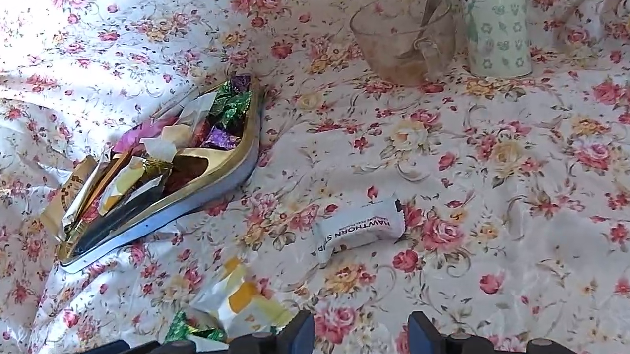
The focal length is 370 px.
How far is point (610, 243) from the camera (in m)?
0.183
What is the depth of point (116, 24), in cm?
31.3
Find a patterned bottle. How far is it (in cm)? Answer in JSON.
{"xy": [492, 3], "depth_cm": 27.8}
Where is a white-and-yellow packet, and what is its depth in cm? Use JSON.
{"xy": [244, 300], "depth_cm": 23.8}
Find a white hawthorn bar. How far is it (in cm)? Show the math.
Position in the image: (358, 228)
Endpoints: (317, 241), (404, 214)
Size in the image = √((404 − 317)² + (241 − 214)²) = 91 px
Real size ≈ 6.4 cm
Depth = focal length × real size / size in the image = 370 × 6.4 / 91 = 26.0 cm
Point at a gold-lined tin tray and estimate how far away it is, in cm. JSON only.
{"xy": [195, 201], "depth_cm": 31.5}
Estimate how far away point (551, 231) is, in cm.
20.8
